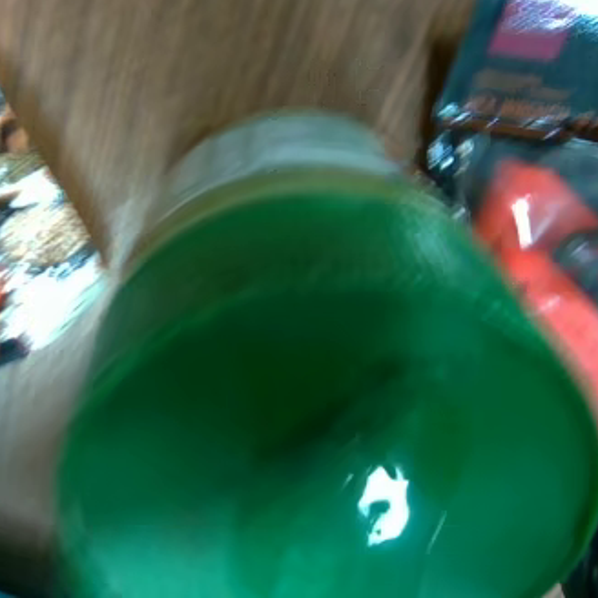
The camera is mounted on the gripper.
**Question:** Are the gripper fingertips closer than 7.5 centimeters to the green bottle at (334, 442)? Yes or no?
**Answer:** Yes.

